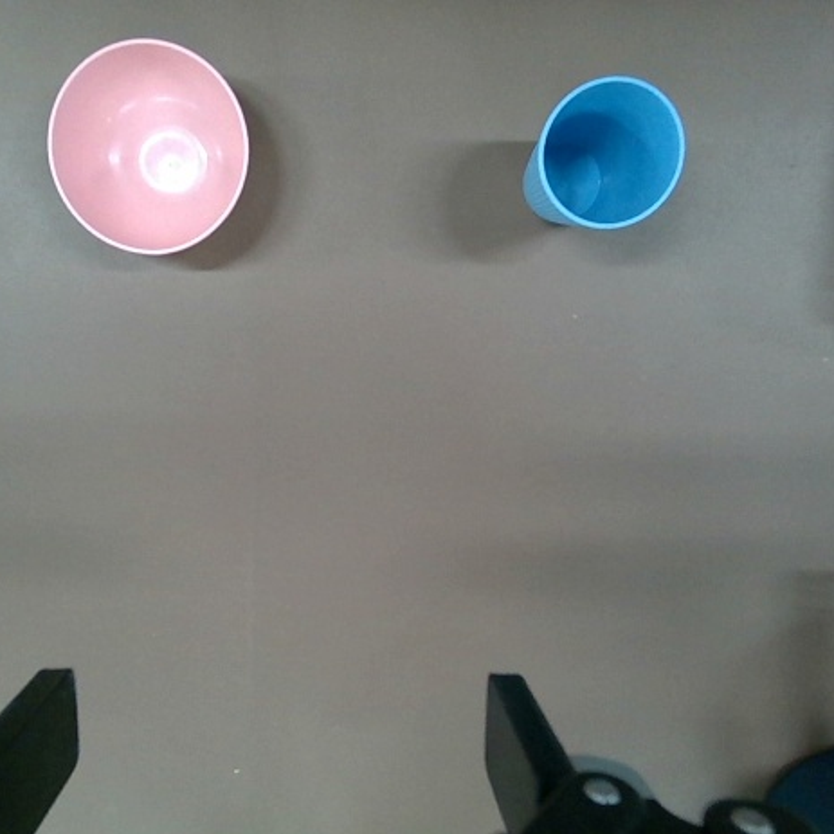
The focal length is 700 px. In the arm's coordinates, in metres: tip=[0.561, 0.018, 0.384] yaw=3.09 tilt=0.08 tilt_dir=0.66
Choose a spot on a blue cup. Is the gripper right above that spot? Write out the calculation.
Blue cup: at (607, 152)
Where the gripper would land: (345, 428)
Offset right in the picture ≈ 0.181 m
Offset up in the picture ≈ 0.195 m
Picture right, in the arm's axes = (cos(yaw), sin(yaw)) = (cos(3.09), sin(3.09)) = (-0.999, 0.052)
Picture up, in the arm's axes = (-sin(yaw), cos(yaw)) = (-0.052, -0.999)
Move = offset right × picture right + offset up × picture up = 0.181 × (-0.999, 0.052) + 0.195 × (-0.052, -0.999) = (-0.191, -0.185) m
Goal = tip + move = (0.561, 0.018) + (-0.191, -0.185) = (0.370, -0.167) m
Distance to move = √((-0.191)² + (-0.185)²) = 0.266 m
Lined up (within 0.02 m)? 0.266 ≥ 0.02, so no
